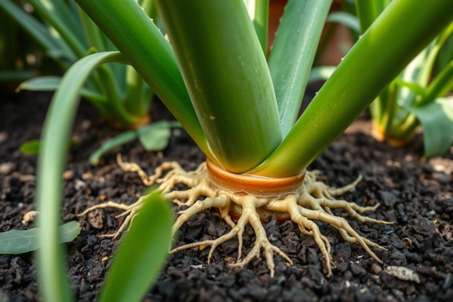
[request] From the image, estimate how long the root located at (250,211) really is. Answer in millimeters.
[reply] 236 millimetres
